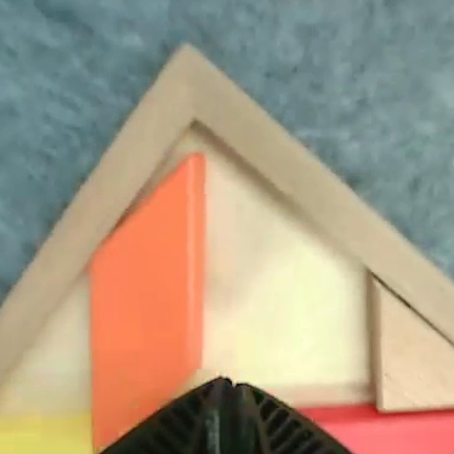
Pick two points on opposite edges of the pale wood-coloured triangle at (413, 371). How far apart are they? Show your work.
Real size ~ 2.4 cm
Edges: (379, 411), (444, 336)
Size in pixels = sqrt((444 - 379)**2 + (411 - 336)**2) = 99 px
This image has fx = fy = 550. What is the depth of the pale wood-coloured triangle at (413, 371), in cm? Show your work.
Distance = focal length * real size / size in pixels = 550 * 2.4 / 99 = 13.3 cm
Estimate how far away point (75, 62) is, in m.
0.116
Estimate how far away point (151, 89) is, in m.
0.111
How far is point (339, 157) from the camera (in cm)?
12.3
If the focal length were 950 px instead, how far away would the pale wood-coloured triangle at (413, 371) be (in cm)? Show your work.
Distance = focal length * real size / size in pixels = 950 * 2.4 / 99 = 23.0 cm
